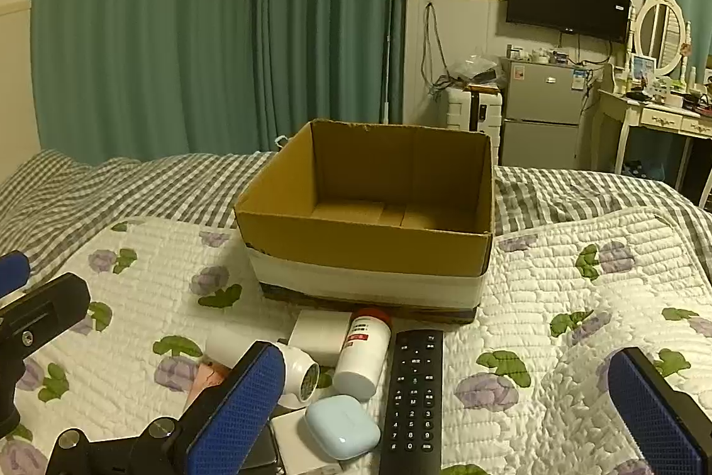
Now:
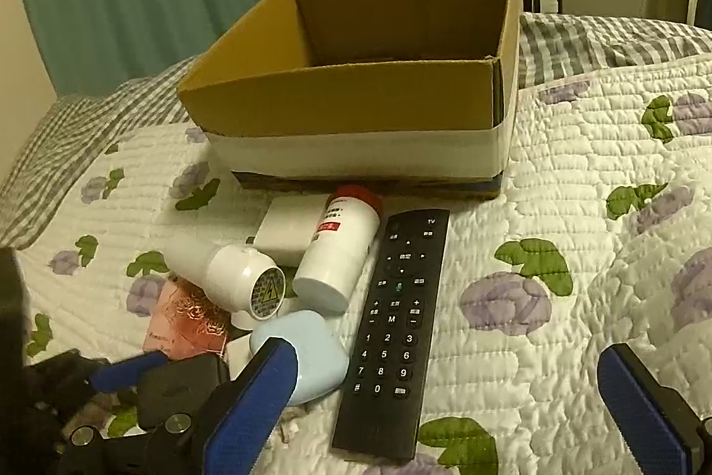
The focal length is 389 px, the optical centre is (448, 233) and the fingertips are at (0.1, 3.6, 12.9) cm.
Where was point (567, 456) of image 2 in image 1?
out of view
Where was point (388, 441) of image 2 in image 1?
out of view
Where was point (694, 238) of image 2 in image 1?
[610, 343]
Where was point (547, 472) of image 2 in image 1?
out of view
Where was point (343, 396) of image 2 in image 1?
[380, 454]
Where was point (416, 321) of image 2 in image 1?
[430, 403]
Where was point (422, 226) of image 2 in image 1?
[425, 341]
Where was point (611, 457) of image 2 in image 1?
[570, 466]
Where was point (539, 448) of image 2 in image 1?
out of view
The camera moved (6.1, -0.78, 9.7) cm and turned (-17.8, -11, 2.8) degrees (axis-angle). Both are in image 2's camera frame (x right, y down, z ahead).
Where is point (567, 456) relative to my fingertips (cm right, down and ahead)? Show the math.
In image 1: out of view, so can't triangulate
Depth ≈ 13.3 cm
Right of the camera ≈ 4.8 cm
Down from the camera ≈ 9.0 cm
Offset = (right, down, depth) - fingertips = (4.8, 9.0, 13.3) - (0.1, 3.6, 12.9) = (4.7, 5.4, 0.4) cm
Is that point where the fingertips would close? no
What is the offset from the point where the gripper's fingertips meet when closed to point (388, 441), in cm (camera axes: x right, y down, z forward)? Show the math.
In image 1: out of view, so can't triangulate
Depth ≈ 15.7 cm
Right of the camera ≈ -2.7 cm
Down from the camera ≈ 9.5 cm
Offset = (right, down, depth) - fingertips = (-2.7, 9.5, 15.7) - (0.1, 3.6, 12.9) = (-2.8, 5.9, 2.8) cm
Is that point where the fingertips would close? no
